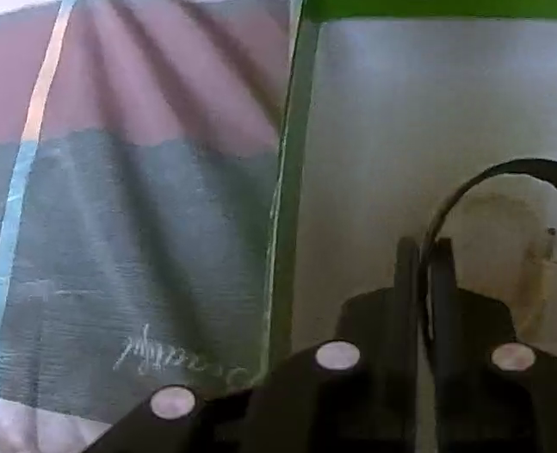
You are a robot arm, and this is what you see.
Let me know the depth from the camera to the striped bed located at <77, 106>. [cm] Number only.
30.9
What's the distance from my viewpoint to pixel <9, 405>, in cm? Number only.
24.8
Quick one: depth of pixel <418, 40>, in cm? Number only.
24.8
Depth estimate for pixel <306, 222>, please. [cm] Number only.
21.9
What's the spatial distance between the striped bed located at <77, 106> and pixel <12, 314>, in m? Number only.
0.130
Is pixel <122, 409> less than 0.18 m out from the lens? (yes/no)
no
